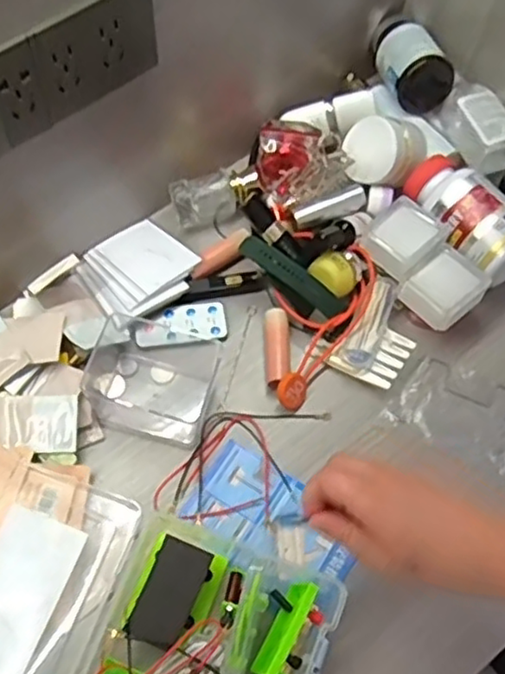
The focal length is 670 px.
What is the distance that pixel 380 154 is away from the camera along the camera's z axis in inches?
26.13

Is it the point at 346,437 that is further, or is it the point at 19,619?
the point at 346,437

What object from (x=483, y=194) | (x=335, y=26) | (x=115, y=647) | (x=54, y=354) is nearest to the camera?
(x=115, y=647)

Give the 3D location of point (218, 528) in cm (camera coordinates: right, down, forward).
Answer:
(-2.8, 15.6, 53.4)

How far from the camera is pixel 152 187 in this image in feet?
2.279

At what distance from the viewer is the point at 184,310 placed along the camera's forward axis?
24.89 inches

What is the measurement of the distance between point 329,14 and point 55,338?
18.11 inches

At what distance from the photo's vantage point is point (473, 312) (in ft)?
2.131

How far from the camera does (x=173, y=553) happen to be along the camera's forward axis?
490mm

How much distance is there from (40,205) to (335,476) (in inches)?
15.14

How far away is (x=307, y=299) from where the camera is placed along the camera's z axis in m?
0.611

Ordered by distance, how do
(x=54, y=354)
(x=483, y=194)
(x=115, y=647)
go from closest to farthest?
(x=115, y=647) → (x=54, y=354) → (x=483, y=194)

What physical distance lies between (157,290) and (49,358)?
0.386 ft

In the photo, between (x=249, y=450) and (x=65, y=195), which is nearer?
(x=249, y=450)

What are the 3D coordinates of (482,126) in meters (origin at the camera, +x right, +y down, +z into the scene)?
(0.215, -0.195, 0.682)

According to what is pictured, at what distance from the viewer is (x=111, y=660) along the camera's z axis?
0.452 metres

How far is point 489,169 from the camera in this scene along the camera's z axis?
0.712 m

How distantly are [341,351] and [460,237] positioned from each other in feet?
0.487

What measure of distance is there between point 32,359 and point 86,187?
0.616ft

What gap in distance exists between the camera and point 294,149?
2.230 feet

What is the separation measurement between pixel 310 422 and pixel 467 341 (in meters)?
0.168

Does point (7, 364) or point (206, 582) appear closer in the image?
point (206, 582)

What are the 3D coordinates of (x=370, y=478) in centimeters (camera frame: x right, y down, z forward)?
(7.7, 9.3, 43.8)
